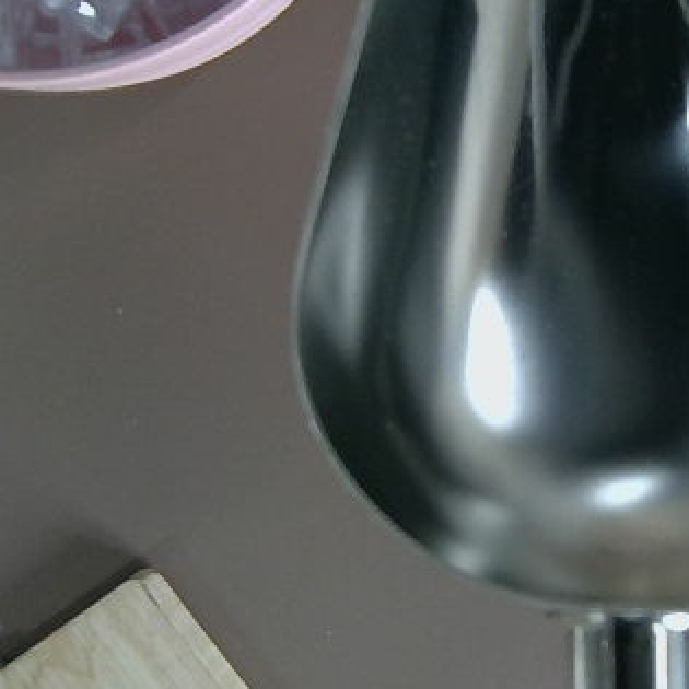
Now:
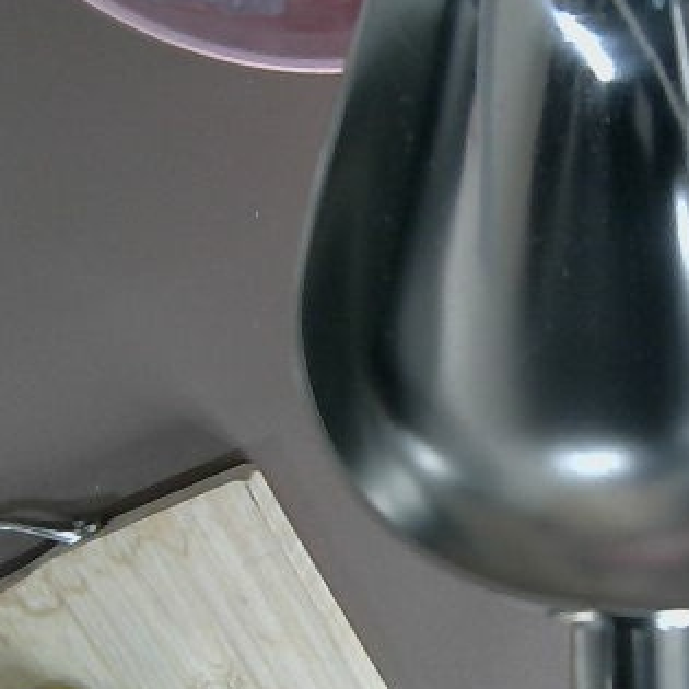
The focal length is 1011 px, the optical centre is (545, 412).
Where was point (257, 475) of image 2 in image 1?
[154, 576]
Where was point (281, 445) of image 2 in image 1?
[180, 544]
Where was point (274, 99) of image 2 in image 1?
[118, 197]
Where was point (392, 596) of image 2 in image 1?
out of view
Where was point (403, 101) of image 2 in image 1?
moved
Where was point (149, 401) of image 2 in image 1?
[40, 522]
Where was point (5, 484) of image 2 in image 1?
out of view
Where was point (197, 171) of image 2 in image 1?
[56, 280]
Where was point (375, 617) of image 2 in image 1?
out of view
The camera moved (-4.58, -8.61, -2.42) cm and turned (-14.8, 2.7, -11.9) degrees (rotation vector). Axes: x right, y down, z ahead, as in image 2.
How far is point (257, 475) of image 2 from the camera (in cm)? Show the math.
Same point in image 1: (154, 576)
Lens distortion: small
With the camera's turn undone = (154, 576) rotated by (14.8, -2.7, 11.9) degrees = (99, 224)
Shift in y = 224 − 475 = -251 px
Pixels from centre = 224 − 412 = -188 px
Depth = (focal length × move down − pixels from centre × move ahead) ÷ shift = (1011 × (-8.61) − (-188) × (-2.42)) ÷ (-251) = (-8704.71 − 454.96) ÷ (-251) = -9159.67 ÷ (-251) = 36.5 cm
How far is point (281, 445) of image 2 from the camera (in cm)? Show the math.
Same point in image 1: (180, 544)
Lens distortion: small
With the camera's turn undone = (180, 544) rotated by (14.8, -2.7, 11.9) degrees = (129, 197)
Shift in y = 197 − 445 = -248 px
Pixels from centre = 197 − 412 = -215 px
Depth = (focal length × move down − pixels from centre × move ahead) ÷ shift = (1011 × (-8.61) − (-215) × (-2.42)) ÷ (-248) = (-8704.71 − 520.3) ÷ (-248) = -9225.01 ÷ (-248) = 37.2 cm
